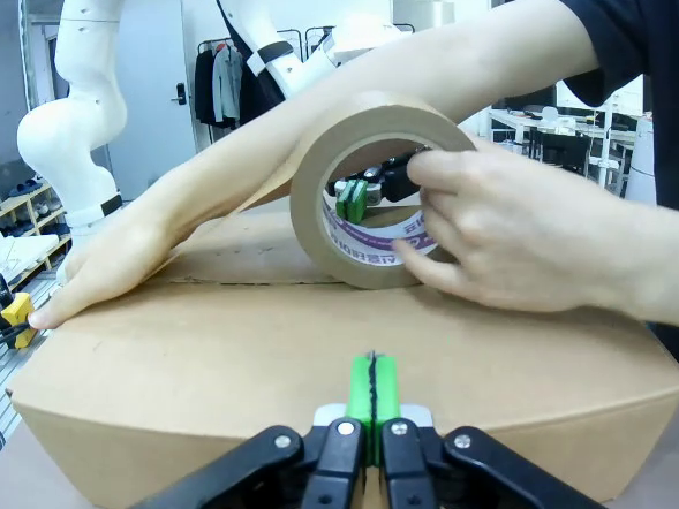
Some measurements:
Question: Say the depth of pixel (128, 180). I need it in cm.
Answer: 361.4 centimetres

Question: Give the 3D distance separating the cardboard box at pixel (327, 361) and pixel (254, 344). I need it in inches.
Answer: 1.6 inches

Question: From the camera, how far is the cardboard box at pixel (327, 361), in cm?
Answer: 19.3 centimetres

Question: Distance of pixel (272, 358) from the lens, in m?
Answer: 0.197 metres

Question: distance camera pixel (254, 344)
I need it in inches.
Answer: 8.2 inches

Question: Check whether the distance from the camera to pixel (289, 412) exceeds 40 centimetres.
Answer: No

